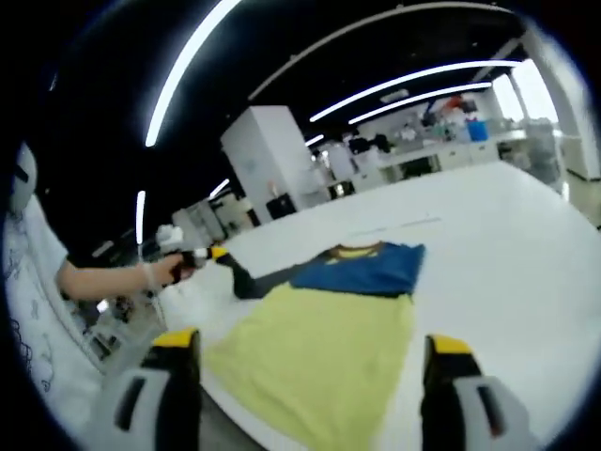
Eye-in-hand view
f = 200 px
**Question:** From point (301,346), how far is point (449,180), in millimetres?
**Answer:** Somewhere around 862 mm.

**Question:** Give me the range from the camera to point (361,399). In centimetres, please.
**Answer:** I'd estimate 16.2 cm.

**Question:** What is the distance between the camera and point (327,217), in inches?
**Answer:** Roughly 38.3 in.

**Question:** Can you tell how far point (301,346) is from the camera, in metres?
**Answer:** It's about 0.283 m away.

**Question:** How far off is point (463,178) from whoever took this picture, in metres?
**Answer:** Point (463,178) sits about 0.622 m away.

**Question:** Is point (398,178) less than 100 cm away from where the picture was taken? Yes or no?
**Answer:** No

